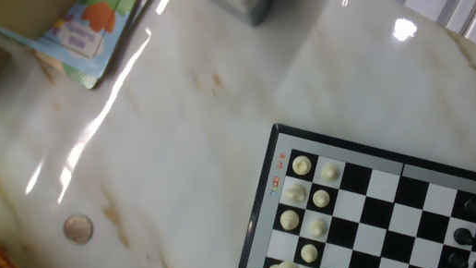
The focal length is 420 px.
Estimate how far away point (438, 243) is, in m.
0.336
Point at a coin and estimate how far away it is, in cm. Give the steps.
Position in the image: (77, 227)
Endpoints: (78, 214), (78, 244)
Apparent size = 244 - 214 = 30 px
True size ~ 2.5 cm
Distance = focal length * true size / apparent size = 420 * 2.5 / 30 = 35.0 cm
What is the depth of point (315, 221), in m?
0.337
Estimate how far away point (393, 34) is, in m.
0.347
